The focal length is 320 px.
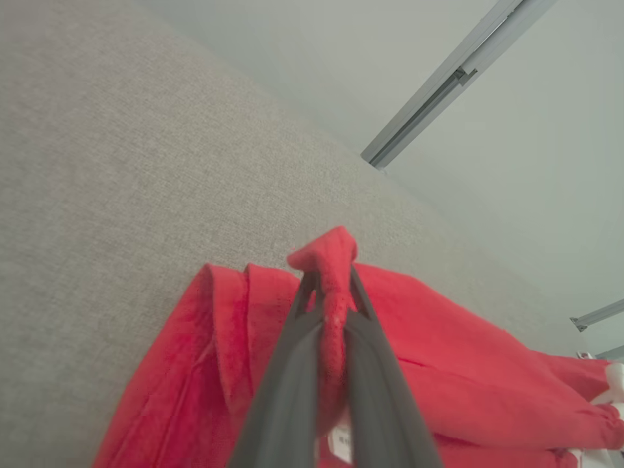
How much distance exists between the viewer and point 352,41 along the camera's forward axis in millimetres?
509

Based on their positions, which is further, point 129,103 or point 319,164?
point 319,164

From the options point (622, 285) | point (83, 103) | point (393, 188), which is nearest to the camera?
point (83, 103)

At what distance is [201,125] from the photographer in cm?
21.9

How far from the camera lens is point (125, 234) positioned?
14.4 cm

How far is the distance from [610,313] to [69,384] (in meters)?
1.331

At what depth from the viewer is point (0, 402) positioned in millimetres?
95

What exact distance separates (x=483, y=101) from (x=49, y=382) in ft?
2.251

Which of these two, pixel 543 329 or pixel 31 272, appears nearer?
pixel 31 272

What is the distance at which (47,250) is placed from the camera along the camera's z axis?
12.3cm

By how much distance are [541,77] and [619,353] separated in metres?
0.924

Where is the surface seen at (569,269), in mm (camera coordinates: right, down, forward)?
(731, 102, 855)

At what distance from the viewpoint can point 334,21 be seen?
48.9 centimetres

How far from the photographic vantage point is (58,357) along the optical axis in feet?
0.355

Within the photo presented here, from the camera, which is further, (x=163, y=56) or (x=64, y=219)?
(x=163, y=56)

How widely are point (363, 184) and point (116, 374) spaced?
25.0 cm

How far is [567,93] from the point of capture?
0.542m

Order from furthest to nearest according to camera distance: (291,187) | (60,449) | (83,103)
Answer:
1. (291,187)
2. (83,103)
3. (60,449)

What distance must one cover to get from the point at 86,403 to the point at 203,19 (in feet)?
1.837

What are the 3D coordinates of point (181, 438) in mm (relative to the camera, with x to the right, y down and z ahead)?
(-43, 68, 110)

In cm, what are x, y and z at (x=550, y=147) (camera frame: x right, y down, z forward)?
(49.0, -17.8, 61.8)

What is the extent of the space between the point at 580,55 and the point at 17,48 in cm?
73.2

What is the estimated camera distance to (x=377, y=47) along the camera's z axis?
1.682 ft
